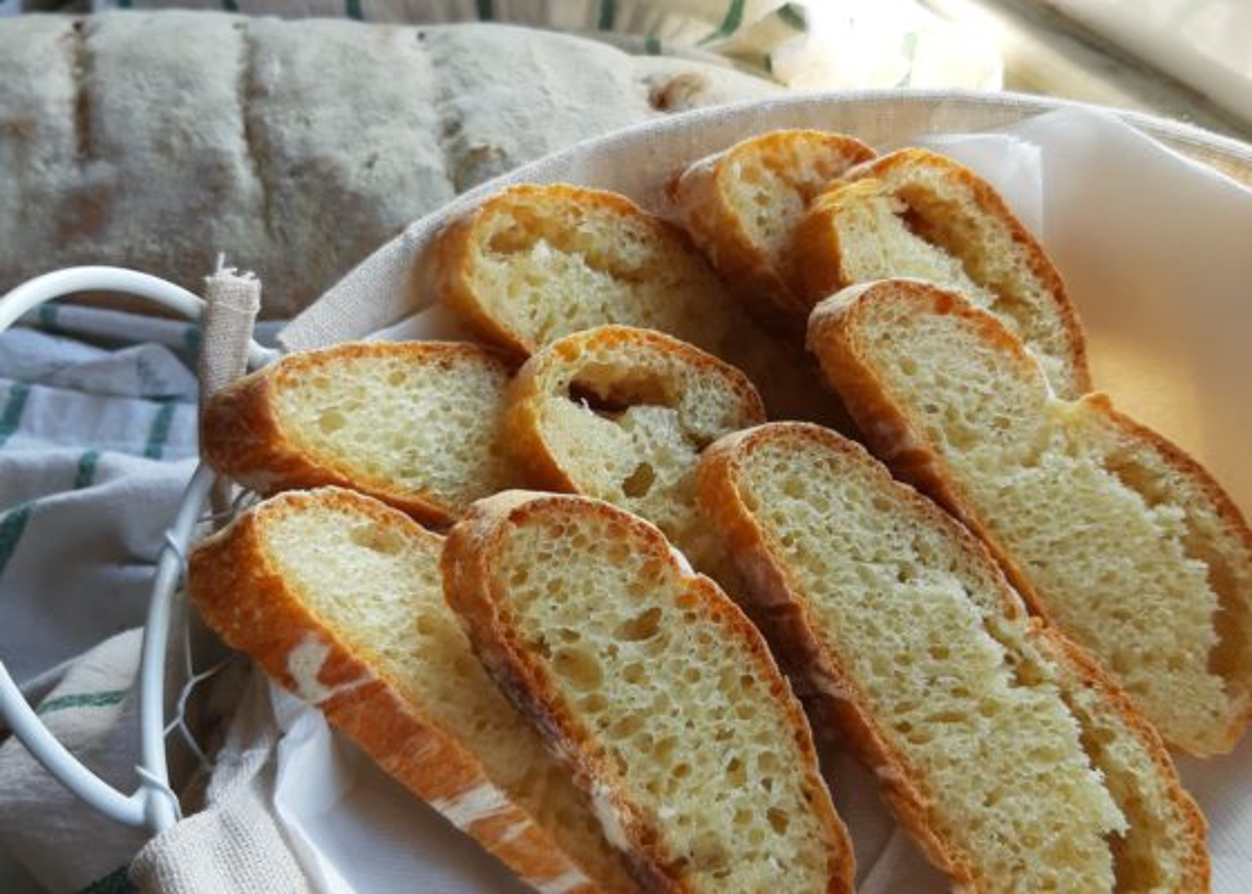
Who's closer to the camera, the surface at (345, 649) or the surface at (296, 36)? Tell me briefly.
The surface at (345, 649), it seems.

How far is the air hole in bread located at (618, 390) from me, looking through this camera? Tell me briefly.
Estimated at 0.511 metres.

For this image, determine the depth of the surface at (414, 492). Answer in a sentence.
Its depth is about 0.492 metres.

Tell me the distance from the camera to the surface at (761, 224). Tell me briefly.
Around 0.538 metres.

